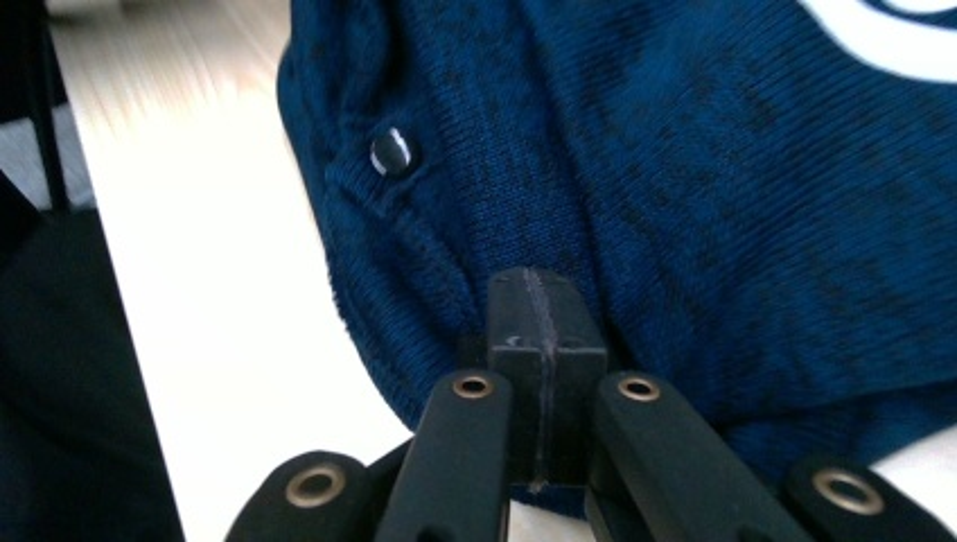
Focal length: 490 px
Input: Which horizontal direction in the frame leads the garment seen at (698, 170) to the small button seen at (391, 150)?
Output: left
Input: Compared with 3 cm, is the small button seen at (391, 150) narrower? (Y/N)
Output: Y
